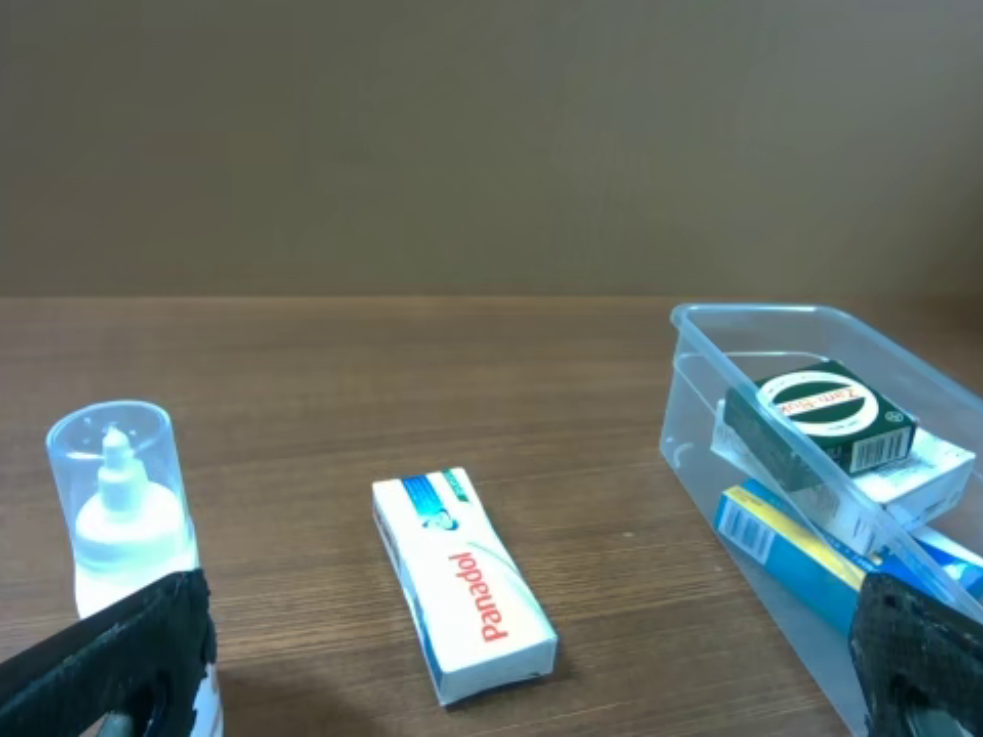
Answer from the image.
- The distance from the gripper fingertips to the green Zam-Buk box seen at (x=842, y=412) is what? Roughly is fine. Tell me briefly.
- 0.27 meters away.
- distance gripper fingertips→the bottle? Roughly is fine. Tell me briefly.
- Roughly 0.15 meters.
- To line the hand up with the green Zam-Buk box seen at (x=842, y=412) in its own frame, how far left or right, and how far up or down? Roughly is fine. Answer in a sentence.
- Shift 0.15 meters to the right and 0.09 meters down.
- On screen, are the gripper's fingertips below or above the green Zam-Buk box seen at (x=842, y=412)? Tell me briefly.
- In the shot, the gripper's fingertips are below the green Zam-Buk box seen at (x=842, y=412).
